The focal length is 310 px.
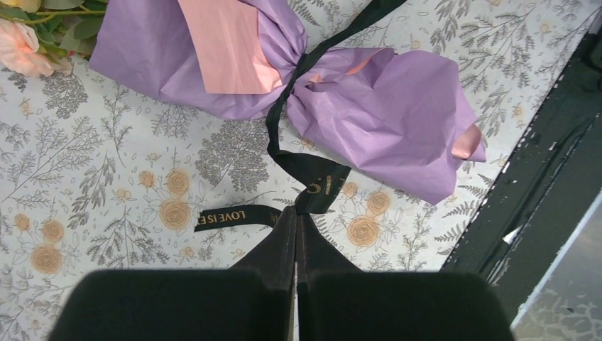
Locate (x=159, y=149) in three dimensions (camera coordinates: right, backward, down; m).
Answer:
(-0.174, -0.370, -0.029)

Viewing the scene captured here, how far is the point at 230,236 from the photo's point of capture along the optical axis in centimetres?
38.6

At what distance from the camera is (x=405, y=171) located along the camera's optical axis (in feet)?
0.970

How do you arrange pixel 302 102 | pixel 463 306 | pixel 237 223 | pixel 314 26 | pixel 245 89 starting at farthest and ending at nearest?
1. pixel 237 223
2. pixel 314 26
3. pixel 302 102
4. pixel 245 89
5. pixel 463 306

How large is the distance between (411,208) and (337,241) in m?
0.101

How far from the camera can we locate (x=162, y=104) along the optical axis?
1.189ft

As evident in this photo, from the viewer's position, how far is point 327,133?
30.0 centimetres

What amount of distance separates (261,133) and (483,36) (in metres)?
0.282

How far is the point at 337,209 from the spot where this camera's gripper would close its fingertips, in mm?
238

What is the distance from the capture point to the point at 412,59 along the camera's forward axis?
0.999 ft

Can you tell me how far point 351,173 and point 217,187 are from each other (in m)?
0.165

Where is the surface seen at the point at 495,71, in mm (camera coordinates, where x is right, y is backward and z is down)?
(226, -355, -120)

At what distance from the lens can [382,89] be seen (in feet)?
1.086

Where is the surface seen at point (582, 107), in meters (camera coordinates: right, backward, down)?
(0.332, -0.359, -0.078)

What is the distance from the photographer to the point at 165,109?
0.363 meters

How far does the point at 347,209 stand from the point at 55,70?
386 millimetres

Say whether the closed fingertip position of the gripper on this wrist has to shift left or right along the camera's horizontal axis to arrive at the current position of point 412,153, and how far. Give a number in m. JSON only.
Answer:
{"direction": "right", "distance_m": 0.111}

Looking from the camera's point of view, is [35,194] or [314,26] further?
[35,194]

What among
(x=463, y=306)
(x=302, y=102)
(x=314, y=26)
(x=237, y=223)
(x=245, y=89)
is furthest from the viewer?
(x=237, y=223)

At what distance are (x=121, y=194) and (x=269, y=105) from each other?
0.720 ft

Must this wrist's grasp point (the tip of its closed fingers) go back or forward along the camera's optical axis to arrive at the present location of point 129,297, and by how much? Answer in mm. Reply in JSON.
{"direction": "back", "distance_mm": 118}

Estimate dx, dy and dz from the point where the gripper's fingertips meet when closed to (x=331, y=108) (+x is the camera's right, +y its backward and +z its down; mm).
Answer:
(30, -149, -83)

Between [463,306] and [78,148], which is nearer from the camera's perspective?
[463,306]

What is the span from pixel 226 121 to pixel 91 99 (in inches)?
6.44

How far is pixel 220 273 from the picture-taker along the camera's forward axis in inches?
1.32

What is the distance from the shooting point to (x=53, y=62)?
33.1 cm

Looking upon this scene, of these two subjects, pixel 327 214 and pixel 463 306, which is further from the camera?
pixel 327 214
